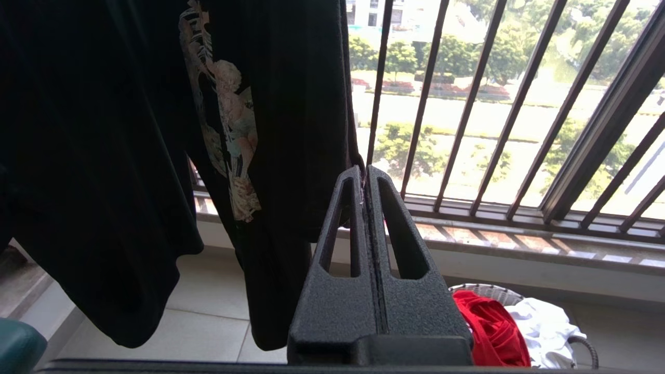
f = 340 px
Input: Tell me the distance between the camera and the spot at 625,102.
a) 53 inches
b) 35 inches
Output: b
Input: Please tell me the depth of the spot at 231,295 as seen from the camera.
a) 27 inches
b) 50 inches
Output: b
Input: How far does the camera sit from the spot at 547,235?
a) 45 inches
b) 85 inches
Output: a
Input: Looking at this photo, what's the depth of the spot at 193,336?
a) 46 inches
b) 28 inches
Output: a
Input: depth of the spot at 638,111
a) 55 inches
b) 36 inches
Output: b
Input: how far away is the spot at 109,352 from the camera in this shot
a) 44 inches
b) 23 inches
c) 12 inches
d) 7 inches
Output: a
